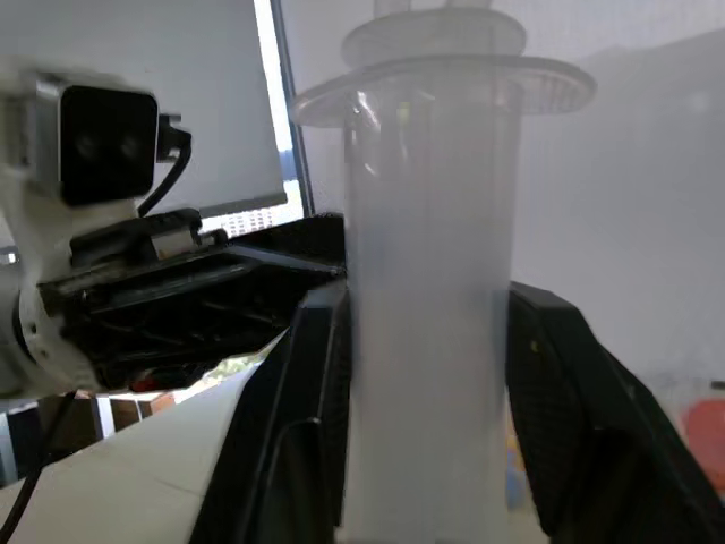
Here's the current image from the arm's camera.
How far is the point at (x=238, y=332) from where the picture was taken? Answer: Around 0.121 m.
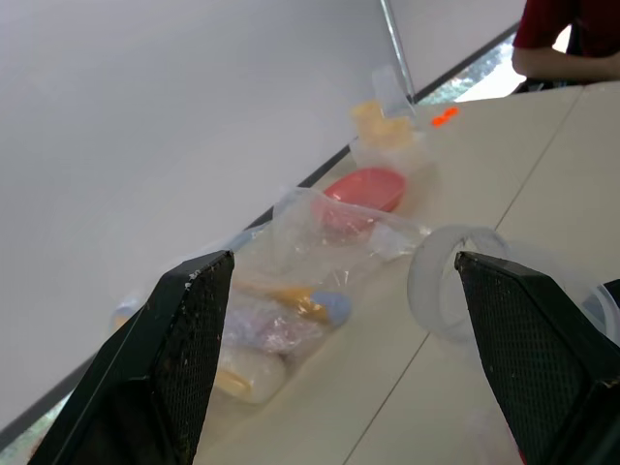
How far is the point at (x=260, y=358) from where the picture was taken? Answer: Around 0.372 m.
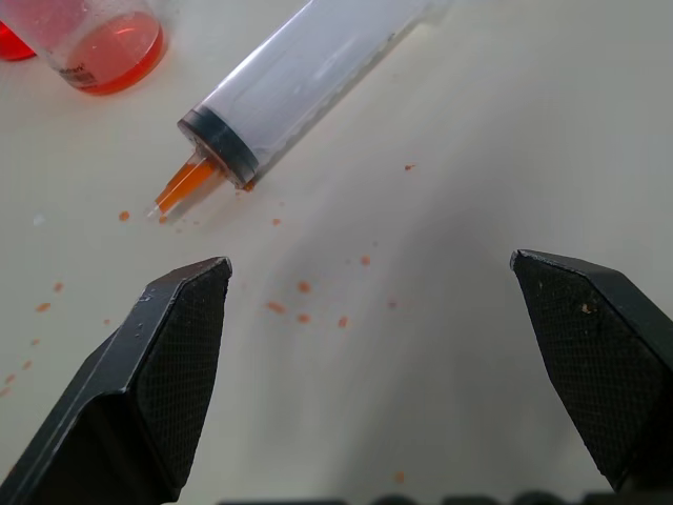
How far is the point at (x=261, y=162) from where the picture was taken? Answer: Around 0.178 m.
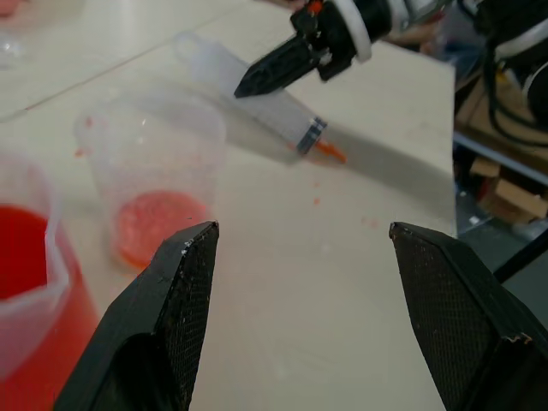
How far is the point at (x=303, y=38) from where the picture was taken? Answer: Around 0.271 m.
